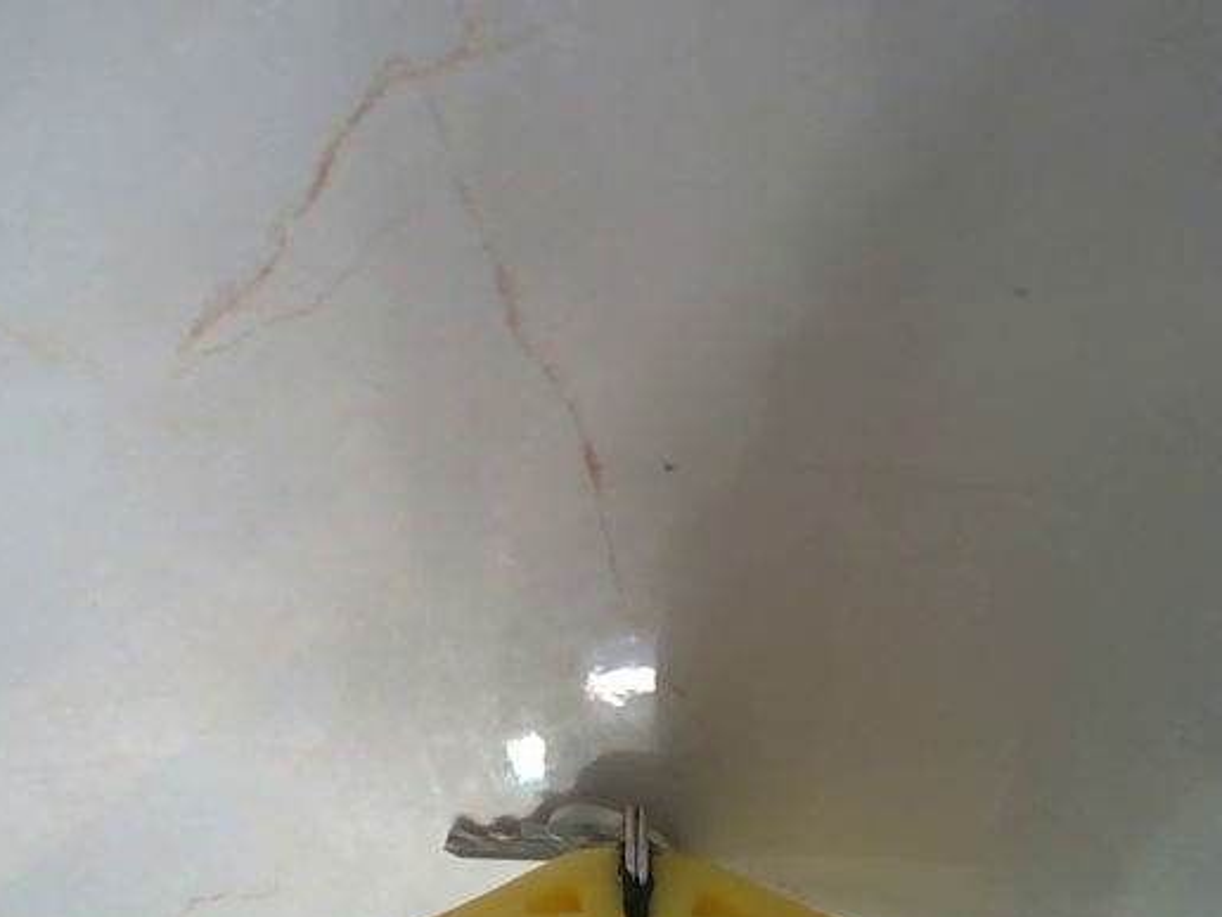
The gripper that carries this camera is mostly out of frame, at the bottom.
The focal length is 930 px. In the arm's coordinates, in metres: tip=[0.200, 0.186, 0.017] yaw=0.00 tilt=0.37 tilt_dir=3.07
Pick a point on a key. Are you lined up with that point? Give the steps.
Key: pixel (526, 835)
Where the gripper would land: (665, 858)
Error right in the image ≈ -0.017 m
Error up in the image ≈ -0.002 m
Image right, in the arm's axes = (cos(yaw), sin(yaw)) = (cos(0.00), sin(0.00)) = (1.000, 0.000)
Image up, in the arm's axes = (-sin(yaw), cos(yaw)) = (0.000, 1.000)
Move = error right × image right + error up × image up = -0.017 × (1.000, 0.000) + (-0.002) × (0.000, 1.000) = (-0.017, -0.002) m
New position = tip + move = (0.200, 0.186) + (-0.017, -0.002) = (0.183, 0.184) m
Length of the move = √((-0.017)² + (-0.002)²) = 0.017 m
Lined up (within 0.02 m)? 0.017 < 0.02, so yes
